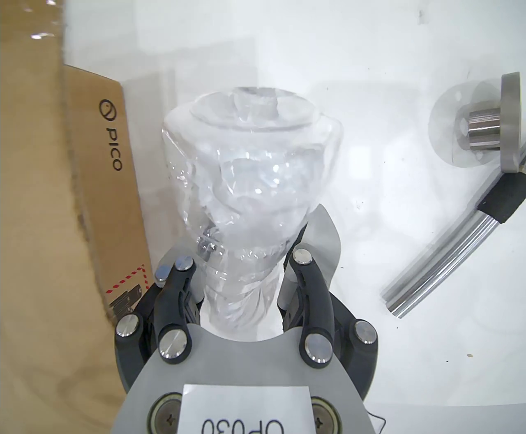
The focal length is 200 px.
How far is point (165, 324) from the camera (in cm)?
6.5
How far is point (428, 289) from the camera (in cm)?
14.5
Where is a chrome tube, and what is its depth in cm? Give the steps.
Location: (432, 280)
Opposite edges: (433, 255), (450, 273)
Apparent size = √((450 − 433)² + (273 − 255)²) = 25 px
Real size ≈ 1.8 cm
Depth = focal length × real size / apparent size = 200 × 1.8 / 25 = 14.4 cm
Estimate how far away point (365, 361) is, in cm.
6.2
